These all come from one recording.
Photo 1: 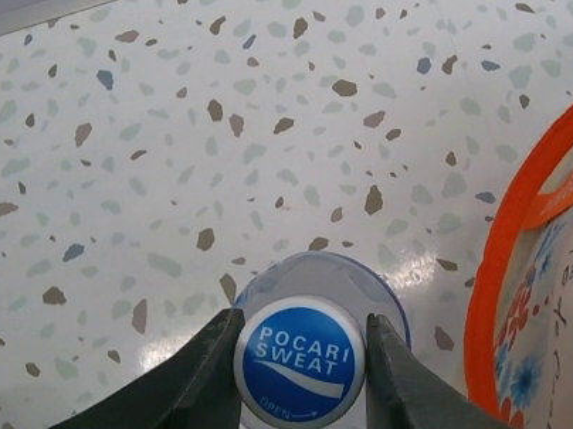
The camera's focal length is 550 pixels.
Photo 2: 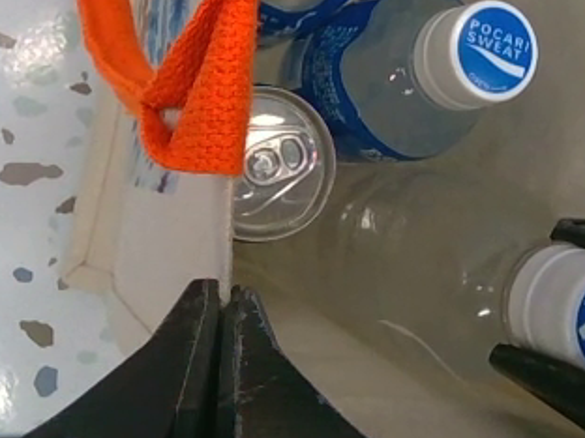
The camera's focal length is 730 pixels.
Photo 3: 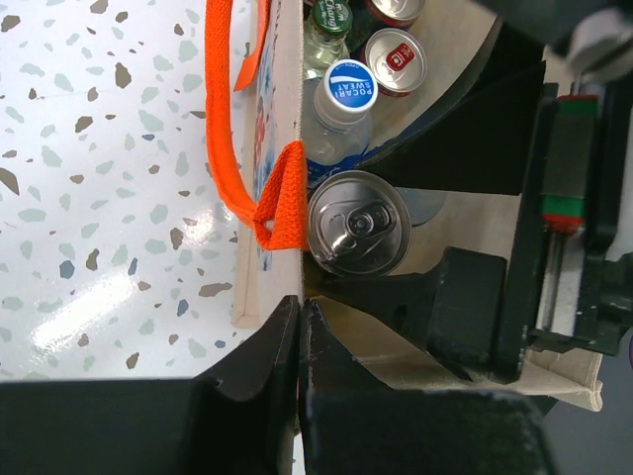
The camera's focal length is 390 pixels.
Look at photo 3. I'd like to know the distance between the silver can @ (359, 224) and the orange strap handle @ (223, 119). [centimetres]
12.2 cm

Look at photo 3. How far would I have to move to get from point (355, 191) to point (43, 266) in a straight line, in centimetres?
29.9 cm

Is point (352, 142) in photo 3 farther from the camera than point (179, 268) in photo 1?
nope

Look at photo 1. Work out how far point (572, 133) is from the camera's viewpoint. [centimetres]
27.7 cm

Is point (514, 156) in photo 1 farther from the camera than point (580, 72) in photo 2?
yep

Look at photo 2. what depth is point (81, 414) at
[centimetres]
8.2 cm

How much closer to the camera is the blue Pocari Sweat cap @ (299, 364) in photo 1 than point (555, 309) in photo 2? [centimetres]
5.8 cm

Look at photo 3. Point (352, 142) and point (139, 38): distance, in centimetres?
27.8 cm

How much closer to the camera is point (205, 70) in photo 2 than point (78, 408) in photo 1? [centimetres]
30.6 cm

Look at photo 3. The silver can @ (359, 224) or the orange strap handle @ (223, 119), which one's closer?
the silver can

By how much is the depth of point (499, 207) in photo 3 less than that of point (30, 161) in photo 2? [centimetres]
9.3 cm

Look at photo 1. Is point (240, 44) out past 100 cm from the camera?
nope

